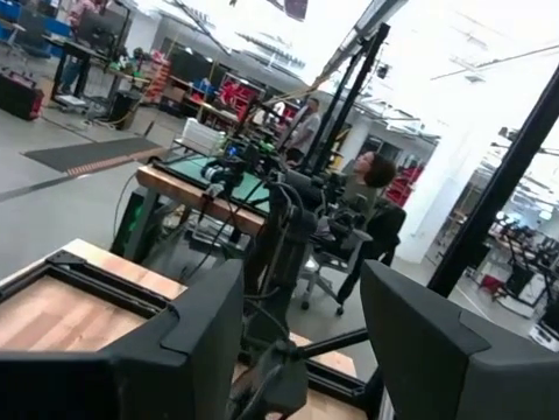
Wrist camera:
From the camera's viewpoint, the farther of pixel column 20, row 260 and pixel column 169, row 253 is pixel column 169, row 253.
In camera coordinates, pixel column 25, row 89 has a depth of 4.19 m.
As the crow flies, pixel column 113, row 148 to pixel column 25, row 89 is 1.11 m.
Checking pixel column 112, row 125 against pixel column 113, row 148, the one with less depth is pixel column 113, row 148.
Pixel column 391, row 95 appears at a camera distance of 5.21 m.
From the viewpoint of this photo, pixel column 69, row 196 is 3.15 m away.
